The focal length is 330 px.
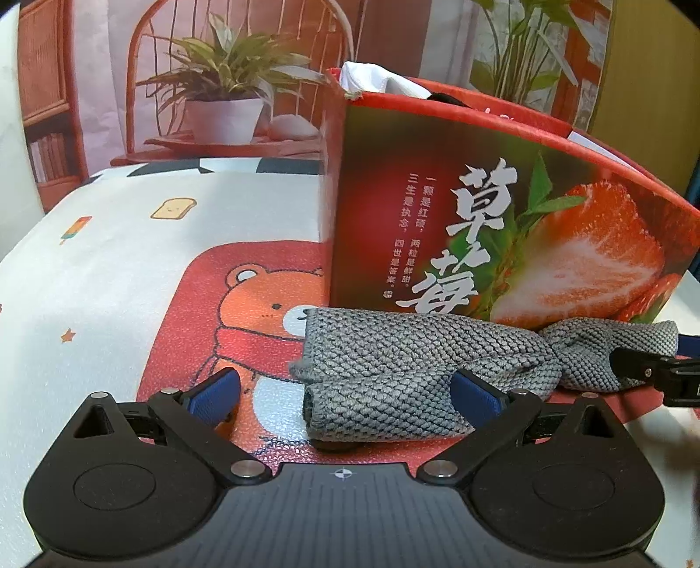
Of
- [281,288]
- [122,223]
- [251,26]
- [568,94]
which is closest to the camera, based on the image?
[281,288]

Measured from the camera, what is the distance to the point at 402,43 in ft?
1.37

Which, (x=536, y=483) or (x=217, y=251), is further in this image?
(x=217, y=251)

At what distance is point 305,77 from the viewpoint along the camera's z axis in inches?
17.89

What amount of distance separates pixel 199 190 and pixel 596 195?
350mm

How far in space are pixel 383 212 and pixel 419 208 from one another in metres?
0.01

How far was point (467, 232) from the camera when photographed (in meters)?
0.14

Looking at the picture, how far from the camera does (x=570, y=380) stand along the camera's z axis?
155 mm

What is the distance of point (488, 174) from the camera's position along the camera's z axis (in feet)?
0.38

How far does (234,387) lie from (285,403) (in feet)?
0.11

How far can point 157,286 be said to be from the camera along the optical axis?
20.3cm

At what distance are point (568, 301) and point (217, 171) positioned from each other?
393 mm

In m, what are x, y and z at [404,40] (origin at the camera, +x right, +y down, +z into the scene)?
(0.099, -0.419, 0.412)

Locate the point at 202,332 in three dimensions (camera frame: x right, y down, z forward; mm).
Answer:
(-83, 22, 179)

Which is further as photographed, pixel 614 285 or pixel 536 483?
pixel 614 285

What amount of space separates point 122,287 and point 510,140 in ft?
0.82

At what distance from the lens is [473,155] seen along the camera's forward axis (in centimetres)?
11.1

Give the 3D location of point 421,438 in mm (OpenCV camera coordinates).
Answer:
(33, 61, 129)

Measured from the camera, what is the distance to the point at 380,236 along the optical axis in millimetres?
135

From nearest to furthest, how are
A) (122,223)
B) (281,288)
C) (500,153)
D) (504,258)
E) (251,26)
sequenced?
(500,153), (504,258), (281,288), (122,223), (251,26)

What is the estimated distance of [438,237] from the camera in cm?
13.6

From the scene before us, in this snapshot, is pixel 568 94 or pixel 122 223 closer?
pixel 122 223

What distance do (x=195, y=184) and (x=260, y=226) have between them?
0.442 ft
